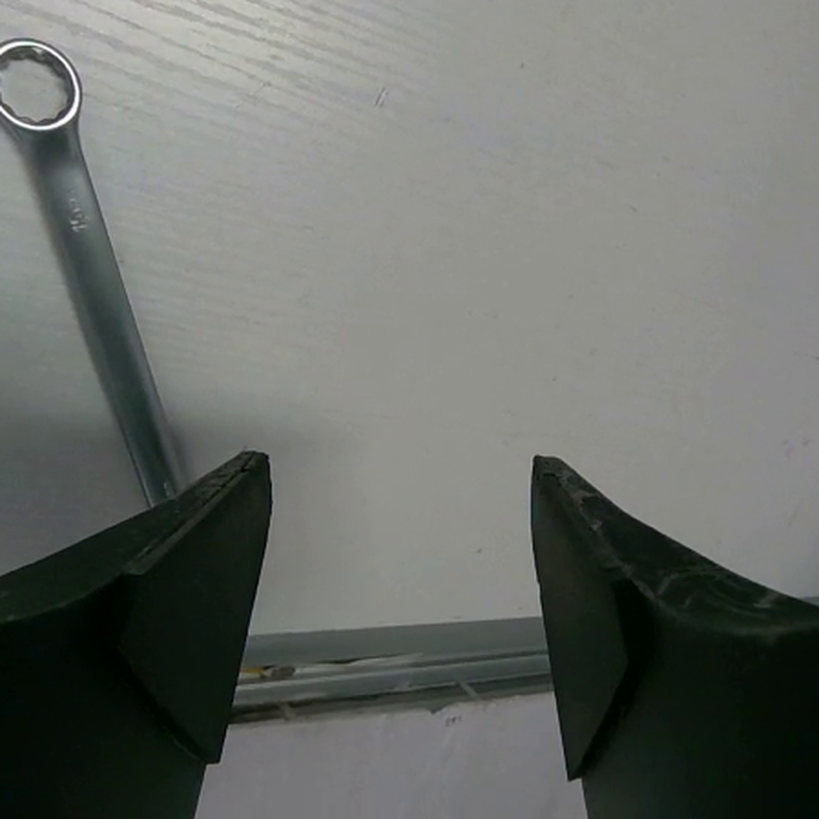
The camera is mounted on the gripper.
1. For the next grasp on the wrench near (82,245), shift left or shift right?
left
2. What is the forward (approach-axis) distance from the jaw tips to the wrench near (82,245)?
80 millimetres
